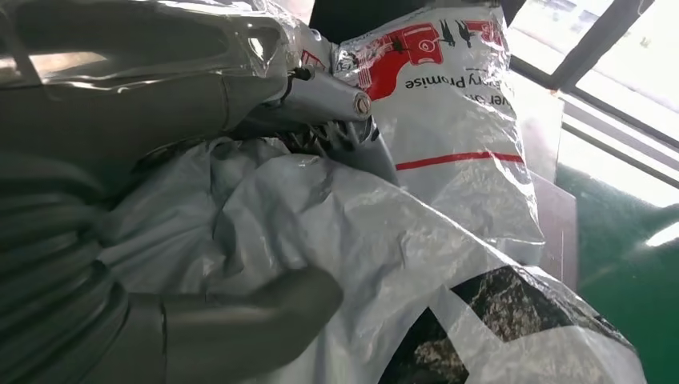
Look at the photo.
Operator: Is the point at column 335, row 16 more than 50 centimetres from where the picture was taken?
Robot: No.
